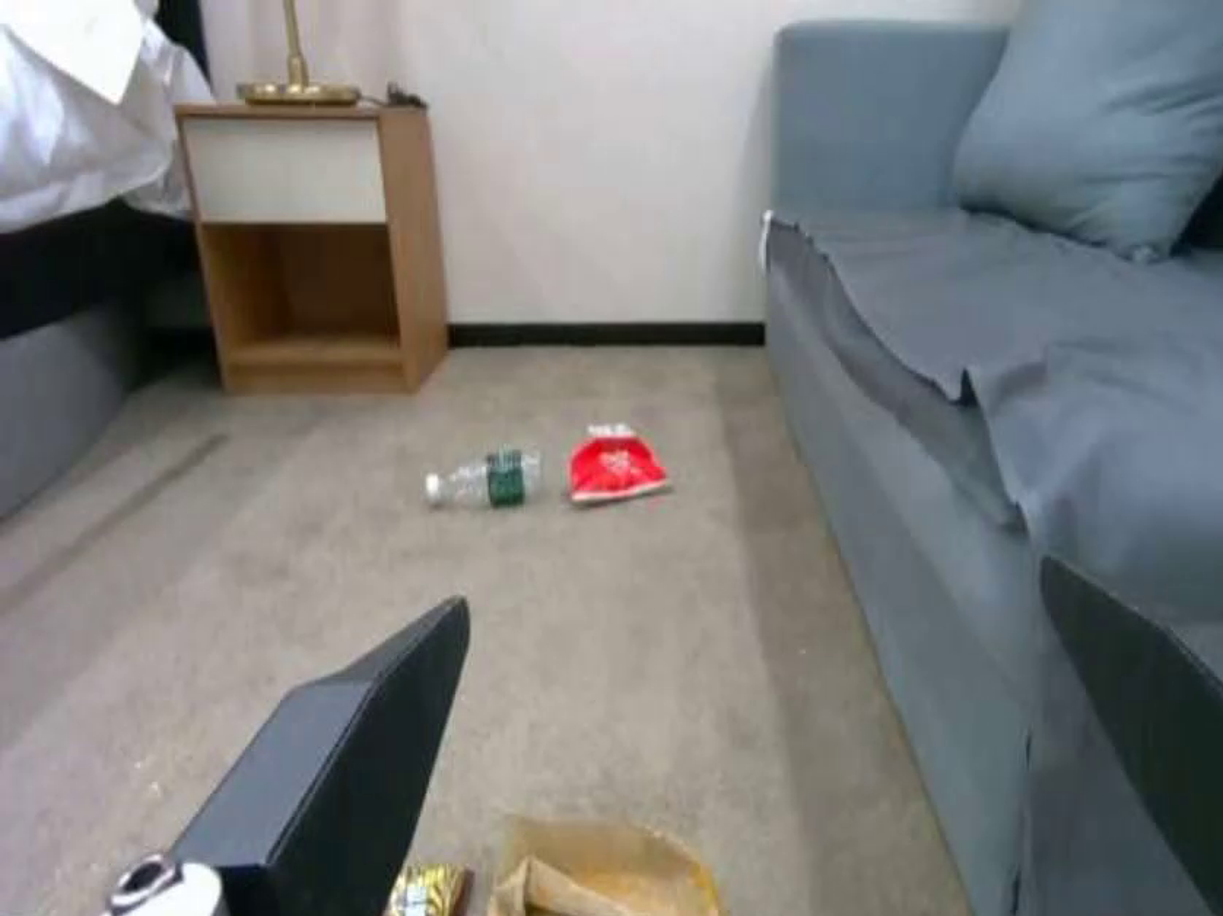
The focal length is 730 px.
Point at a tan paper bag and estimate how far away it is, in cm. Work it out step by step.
Location: (566, 872)
Edge pixels: (494, 882), (715, 885)
Size in the image = √((715 - 494)² + (885 - 882)²) = 221 px
True size ≈ 16.4 cm
Depth = focal length · true size / size in the image = 730 · 16.4 / 221 = 54.2 cm
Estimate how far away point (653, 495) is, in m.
1.17
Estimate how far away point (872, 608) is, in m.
0.83
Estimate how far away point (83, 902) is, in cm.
56.4
